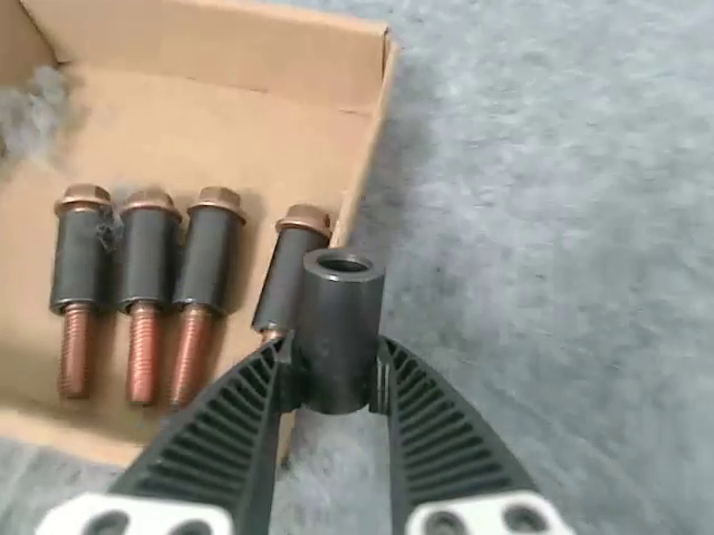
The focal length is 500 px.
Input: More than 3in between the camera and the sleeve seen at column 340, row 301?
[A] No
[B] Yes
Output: B
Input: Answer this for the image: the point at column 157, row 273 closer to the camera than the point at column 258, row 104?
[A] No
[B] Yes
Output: B
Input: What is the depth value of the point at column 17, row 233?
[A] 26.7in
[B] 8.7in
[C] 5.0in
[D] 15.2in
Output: B
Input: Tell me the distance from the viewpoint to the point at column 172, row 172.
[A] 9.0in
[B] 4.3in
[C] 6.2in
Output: A
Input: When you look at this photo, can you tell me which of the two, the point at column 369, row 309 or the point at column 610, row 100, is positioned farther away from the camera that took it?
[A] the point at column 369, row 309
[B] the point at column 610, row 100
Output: B
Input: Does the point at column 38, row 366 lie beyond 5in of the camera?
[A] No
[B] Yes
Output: B
